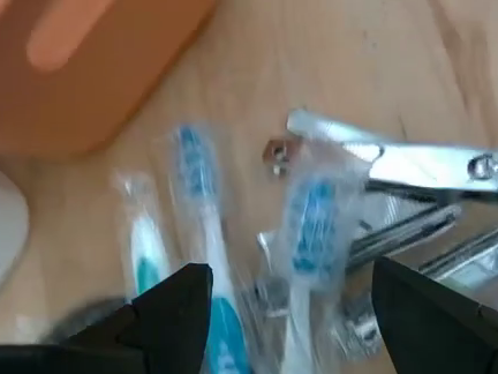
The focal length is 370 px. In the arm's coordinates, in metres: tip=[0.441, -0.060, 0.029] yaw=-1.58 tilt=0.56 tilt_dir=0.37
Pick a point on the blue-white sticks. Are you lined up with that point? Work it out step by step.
Blue-white sticks: pixel (217, 254)
Spot straight below the gripper: (298, 269)
Offset right in the picture ≈ -0.032 m
Offset up in the picture ≈ 0.006 m
Picture right, in the arm's axes = (cos(yaw), sin(yaw)) = (cos(-1.58), sin(-1.58)) = (-0.009, -1.000)
Picture up, in the arm's axes = (-sin(yaw), cos(yaw)) = (1.000, -0.009)
Move = offset right × picture right + offset up × picture up = -0.032 × (-0.009, -1.000) + 0.006 × (1.000, -0.009) = (0.006, 0.032) m
Target = tip + move = (0.441, -0.060) + (0.006, 0.032) = (0.447, -0.028) m
Length of the move = √(0.006² + 0.032²) = 0.033 m
Lined up (within 0.02 m)? 0.033 ≥ 0.02, so no
